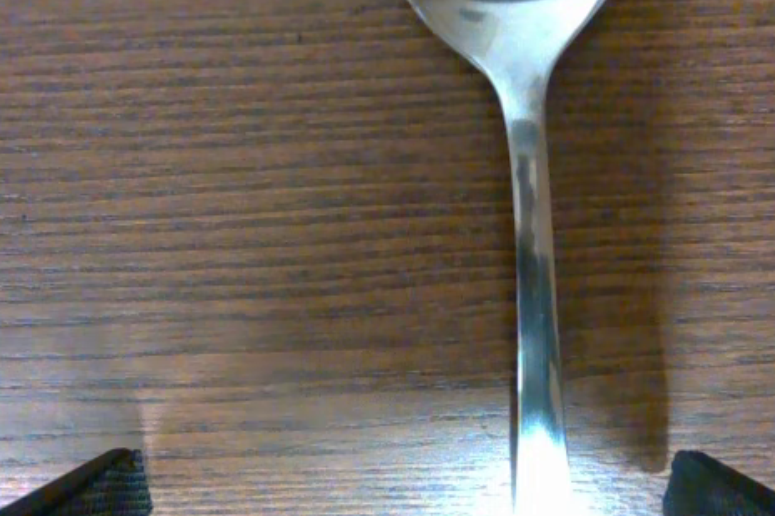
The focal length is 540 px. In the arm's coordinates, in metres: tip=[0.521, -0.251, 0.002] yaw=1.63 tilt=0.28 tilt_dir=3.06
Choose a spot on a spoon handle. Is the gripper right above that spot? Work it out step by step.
Spoon handle: pixel (541, 465)
Where the gripper would land: (398, 460)
Gap right in the picture ≈ 0.027 m
Gap up in the picture ≈ -0.002 m
Picture right, in the arm's axes = (cos(yaw), sin(yaw)) = (cos(1.63), sin(1.63)) = (-0.059, 0.998)
Picture up, in the arm's axes = (-sin(yaw), cos(yaw)) = (-0.998, -0.059)
Move = gap right × picture right + gap up × picture up = 0.027 × (-0.059, 0.998) + (-0.002) × (-0.998, -0.059) = (0.000, 0.027) m
New position = tip + move = (0.521, -0.251) + (0.000, 0.027) = (0.521, -0.224) m
Length of the move = √(0.000² + 0.027²) = 0.027 m
Lined up (within 0.02 m)? 0.027 ≥ 0.02, so no
